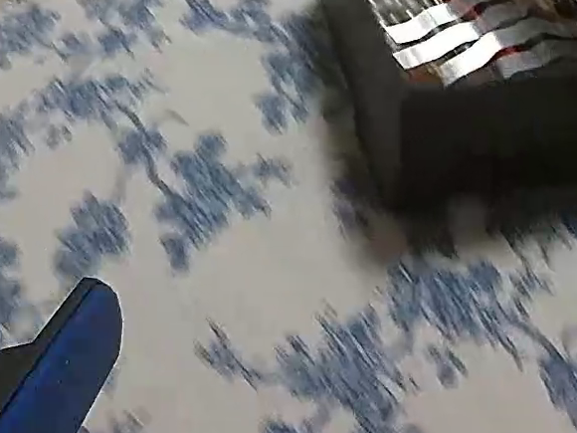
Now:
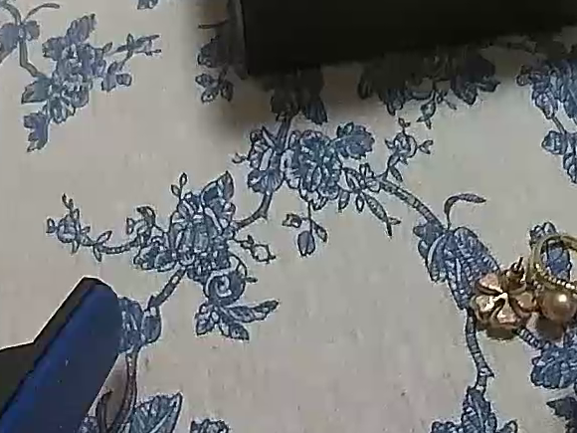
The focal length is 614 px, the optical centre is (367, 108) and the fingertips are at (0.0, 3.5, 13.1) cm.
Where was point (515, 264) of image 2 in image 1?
out of view
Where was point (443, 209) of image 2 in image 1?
[562, 342]
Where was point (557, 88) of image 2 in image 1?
out of view
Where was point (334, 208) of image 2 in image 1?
[470, 343]
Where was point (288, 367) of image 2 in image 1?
out of view
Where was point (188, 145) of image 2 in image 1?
[333, 279]
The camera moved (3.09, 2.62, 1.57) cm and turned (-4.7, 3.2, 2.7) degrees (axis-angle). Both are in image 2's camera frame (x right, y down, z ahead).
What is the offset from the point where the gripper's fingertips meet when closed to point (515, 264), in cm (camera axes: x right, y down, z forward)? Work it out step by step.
Match in image 1: out of view, so can't triangulate
Estimated depth ≈ 14.5 cm
Right of the camera ≈ 3.7 cm
Down from the camera ≈ 3.8 cm
Offset = (right, down, depth) - fingertips = (3.7, 3.8, 14.5) - (0.0, 3.5, 13.1) = (3.7, 0.3, 1.4) cm
Between the fingers? maybe
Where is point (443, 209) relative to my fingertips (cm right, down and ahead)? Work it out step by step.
Match in image 1: (562, 342)
Lens distortion: too large to triangulate
Estimated depth ≈ 15.7 cm
Right of the camera = (x - centre x) * depth / focal length = (443 - 367) * 15.7 / 614 = 1.9 cm
Down from the camera = (y - centre y) * depth / focal length = (209 - 108) * 15.7 / 614 = 2.6 cm
Offset = (right, down, depth) - fingertips = (1.9, 2.6, 15.7) - (0.0, 3.5, 13.1) = (1.9, -0.9, 2.6) cm
Between the fingers? no
